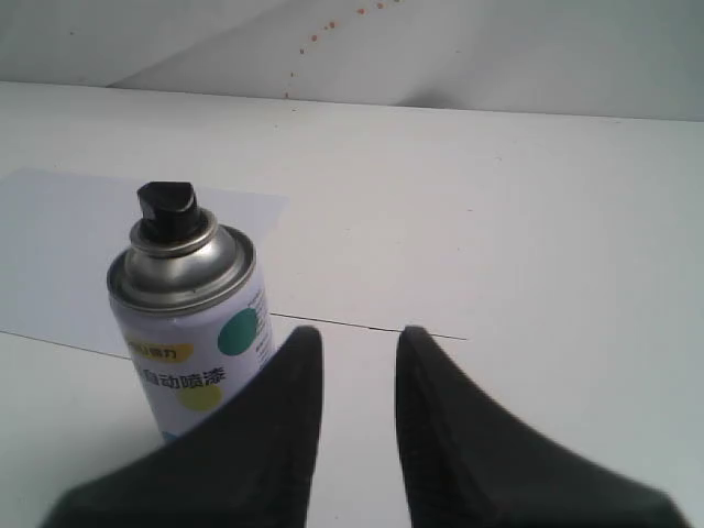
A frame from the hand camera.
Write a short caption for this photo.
A spray can stands on a pale surface beside the dark fingers of a gripper.
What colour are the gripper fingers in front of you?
Black
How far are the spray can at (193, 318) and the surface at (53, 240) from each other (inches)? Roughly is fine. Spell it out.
thirteen inches
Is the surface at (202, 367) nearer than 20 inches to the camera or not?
yep
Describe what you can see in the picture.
A spray can with Chinese writing and coloured spots on its label stands on the left of a pale surface, with two dark gripper fingers in the foreground and a plain light wall behind.
